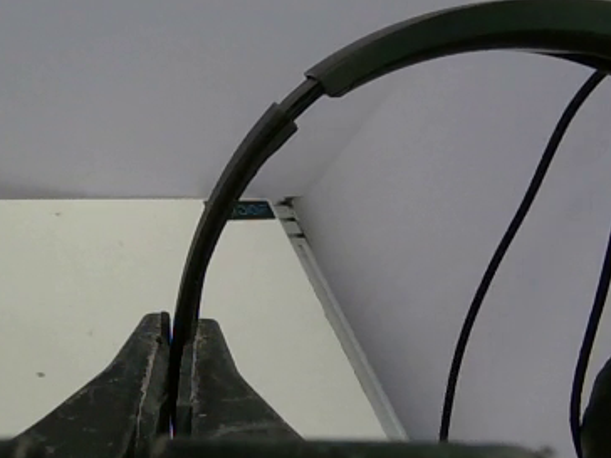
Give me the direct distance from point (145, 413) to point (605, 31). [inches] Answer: about 3.7 in
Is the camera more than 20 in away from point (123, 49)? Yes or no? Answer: yes
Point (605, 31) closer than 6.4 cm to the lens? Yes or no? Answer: no
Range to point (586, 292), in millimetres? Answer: about 702 mm
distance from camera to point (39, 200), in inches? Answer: about 28.9 in
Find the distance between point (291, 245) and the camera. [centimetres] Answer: about 93.6 cm
